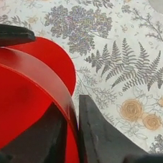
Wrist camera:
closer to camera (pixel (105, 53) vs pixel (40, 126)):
Pixel (40, 126)
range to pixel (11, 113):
6 inches
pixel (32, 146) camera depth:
3 inches
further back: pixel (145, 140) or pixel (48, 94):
Pixel (145, 140)
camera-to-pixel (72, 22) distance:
25 inches
